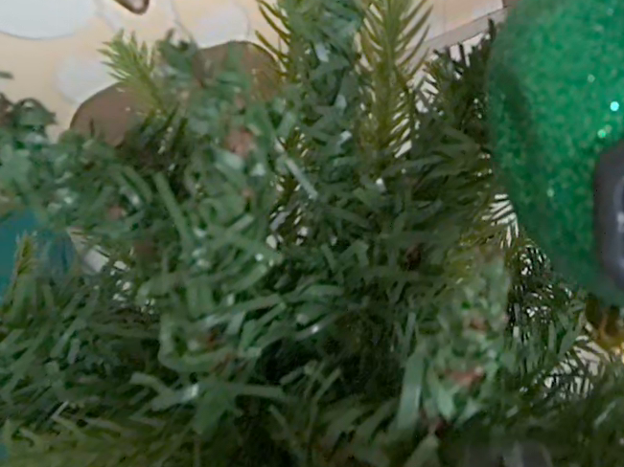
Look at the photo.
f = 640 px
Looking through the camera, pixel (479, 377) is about 102 millimetres away.
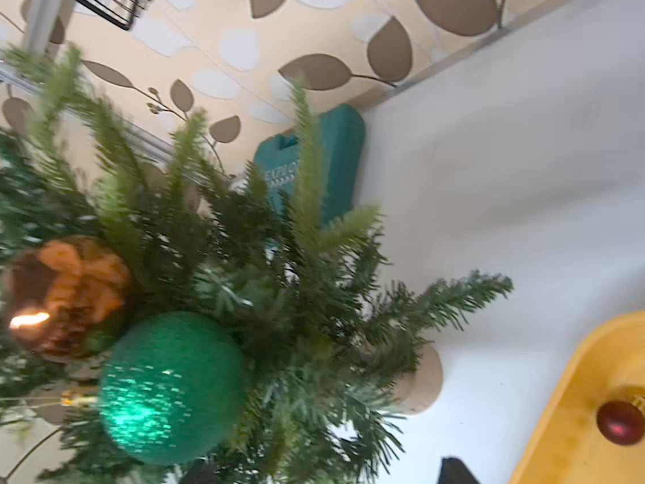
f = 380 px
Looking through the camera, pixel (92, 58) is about 665 millimetres away.
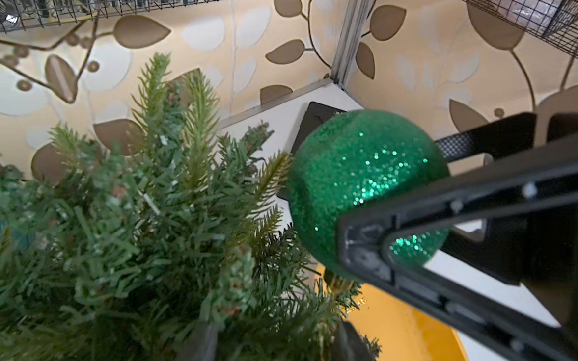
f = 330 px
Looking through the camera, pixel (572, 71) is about 501 millimetres away.
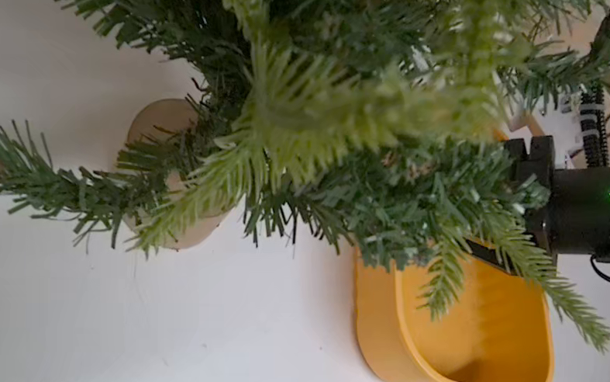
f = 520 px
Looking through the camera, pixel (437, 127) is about 93 millimetres away.
